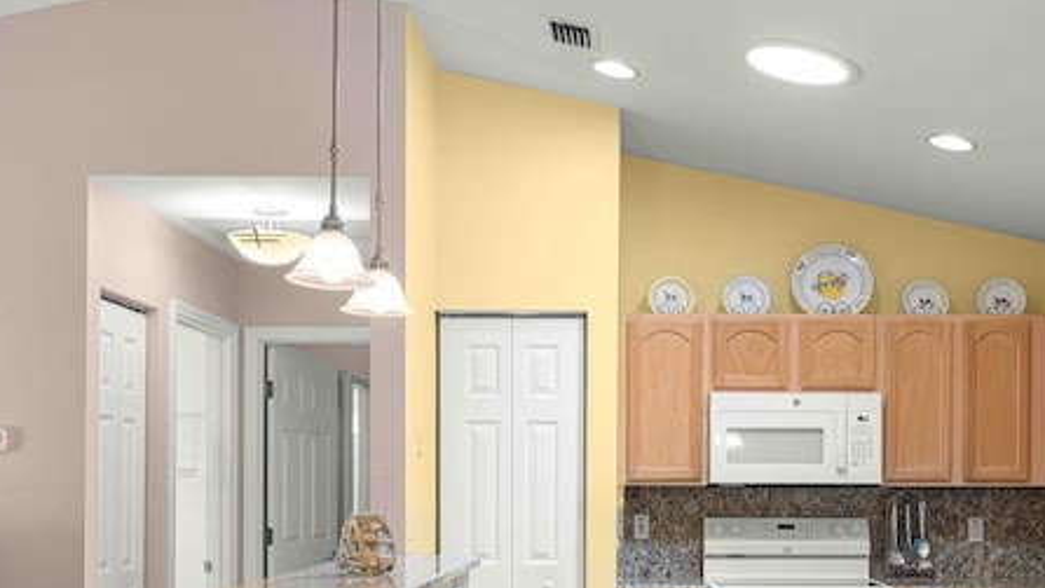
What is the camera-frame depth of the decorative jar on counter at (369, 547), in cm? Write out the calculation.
Edges: (365, 511), (365, 575)
Actual span parallel to the image plane: about 15.6 cm
Span in the image = 575 - 511 = 64 px
Focal length: about 1210 px
Distance from the camera = focal length * actual span / span in the image = 1210 * 15.6 / 64 = 294.9 cm
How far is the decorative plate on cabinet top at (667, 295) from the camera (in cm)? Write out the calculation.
Edges: (645, 297), (695, 297)
Actual span parallel to the image plane: about 22.9 cm
Span in the image = 695 - 645 = 50 px
Distance from the camera = focal length * actual span / span in the image = 1210 * 22.9 / 50 = 554.2 cm
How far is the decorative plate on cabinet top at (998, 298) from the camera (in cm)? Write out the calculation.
Edges: (975, 296), (1027, 296)
Actual span parallel to the image plane: about 23.9 cm
Span in the image = 1027 - 975 = 52 px
Distance from the camera = focal length * actual span / span in the image = 1210 * 23.9 / 52 = 556.1 cm
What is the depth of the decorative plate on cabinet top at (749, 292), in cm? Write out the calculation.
Edges: (722, 294), (771, 294)
Actual span parallel to the image plane: about 22.9 cm
Span in the image = 771 - 722 = 49 px
Distance from the camera = focal length * actual span / span in the image = 1210 * 22.9 / 49 = 565.5 cm
